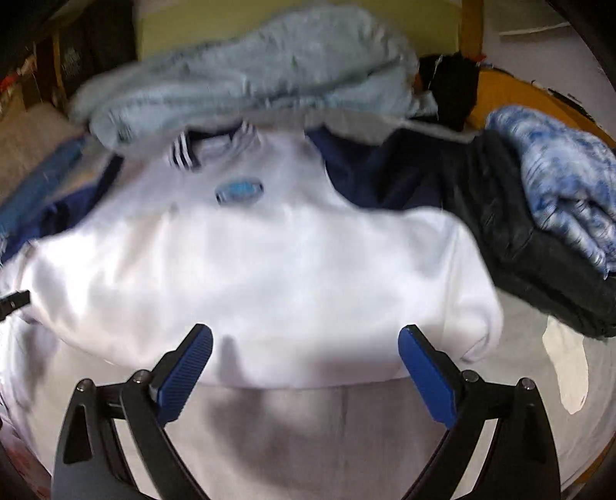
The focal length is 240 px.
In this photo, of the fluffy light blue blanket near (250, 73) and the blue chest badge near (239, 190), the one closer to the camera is the blue chest badge.
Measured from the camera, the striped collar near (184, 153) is 0.372 metres away.
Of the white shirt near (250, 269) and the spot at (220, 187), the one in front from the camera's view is the white shirt near (250, 269).
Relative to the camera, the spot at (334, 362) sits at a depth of 0.131 metres.
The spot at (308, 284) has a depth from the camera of 0.154 metres.
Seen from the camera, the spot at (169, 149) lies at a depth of 0.434 metres.
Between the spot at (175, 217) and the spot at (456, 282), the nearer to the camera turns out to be the spot at (456, 282).
